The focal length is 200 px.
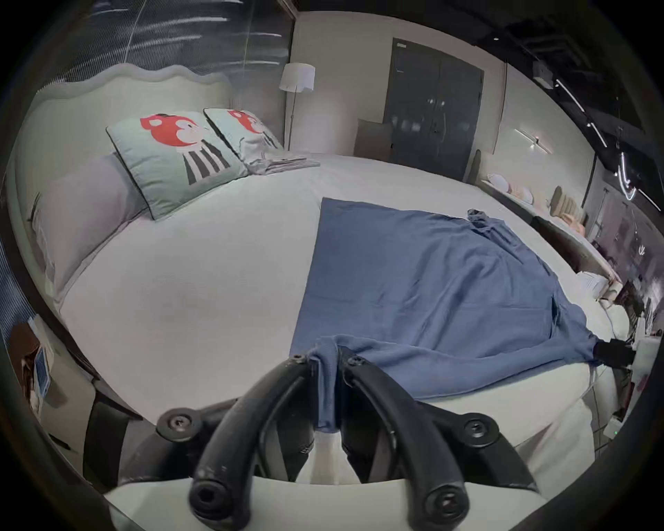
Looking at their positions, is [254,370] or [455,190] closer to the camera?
[254,370]

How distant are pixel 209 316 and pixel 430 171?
322.3 centimetres

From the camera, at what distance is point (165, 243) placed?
0.28m

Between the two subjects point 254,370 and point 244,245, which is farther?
point 244,245

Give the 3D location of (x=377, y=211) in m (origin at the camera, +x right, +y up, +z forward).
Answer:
(0.102, 0.124, 0.430)

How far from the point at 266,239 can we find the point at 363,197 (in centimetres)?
32.2

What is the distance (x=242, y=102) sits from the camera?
121.3 centimetres

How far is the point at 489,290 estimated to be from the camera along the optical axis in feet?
0.77

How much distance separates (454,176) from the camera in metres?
2.51

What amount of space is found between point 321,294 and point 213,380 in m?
0.15

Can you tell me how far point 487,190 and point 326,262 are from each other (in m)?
3.00

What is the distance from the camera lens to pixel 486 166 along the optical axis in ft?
6.87

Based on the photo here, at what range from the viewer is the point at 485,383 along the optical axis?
133 millimetres

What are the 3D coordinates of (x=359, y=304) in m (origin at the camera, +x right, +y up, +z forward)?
(0.032, -0.046, 0.228)

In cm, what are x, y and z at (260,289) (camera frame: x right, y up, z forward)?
(-8.9, -3.0, 23.1)

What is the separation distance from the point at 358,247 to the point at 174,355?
0.962 feet

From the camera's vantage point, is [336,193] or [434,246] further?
[336,193]

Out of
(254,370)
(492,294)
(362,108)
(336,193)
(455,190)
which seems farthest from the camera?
(362,108)

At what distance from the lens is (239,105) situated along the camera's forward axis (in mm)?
1187

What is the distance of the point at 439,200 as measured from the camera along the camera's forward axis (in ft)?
2.07

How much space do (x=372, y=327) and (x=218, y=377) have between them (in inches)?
6.37

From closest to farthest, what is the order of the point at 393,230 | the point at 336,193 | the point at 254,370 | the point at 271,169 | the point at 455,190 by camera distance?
the point at 254,370
the point at 393,230
the point at 336,193
the point at 271,169
the point at 455,190

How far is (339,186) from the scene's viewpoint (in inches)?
22.78
